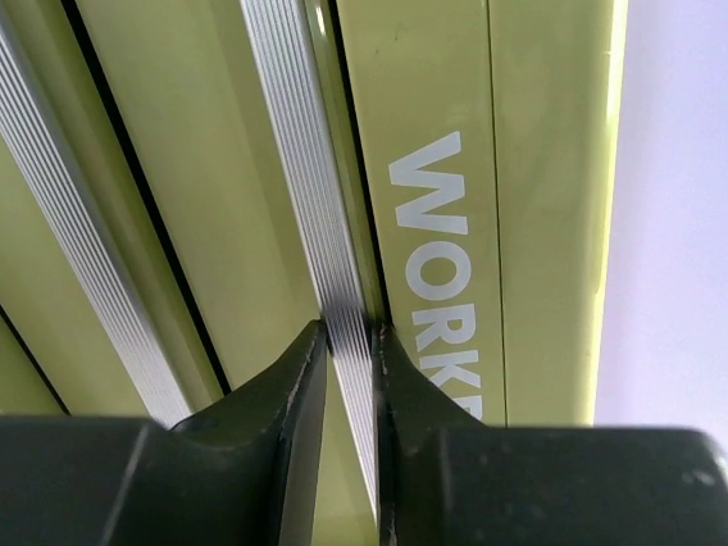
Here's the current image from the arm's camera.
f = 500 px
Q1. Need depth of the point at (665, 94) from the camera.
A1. Approximately 0.408 m.

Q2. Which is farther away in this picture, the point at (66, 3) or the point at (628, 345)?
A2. The point at (628, 345).

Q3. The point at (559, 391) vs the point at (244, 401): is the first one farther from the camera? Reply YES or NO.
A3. YES.

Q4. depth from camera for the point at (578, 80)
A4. Approximately 0.104 m.

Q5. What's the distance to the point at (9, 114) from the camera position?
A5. Approximately 0.114 m.

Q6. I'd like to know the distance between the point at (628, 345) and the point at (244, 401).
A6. Approximately 0.543 m.

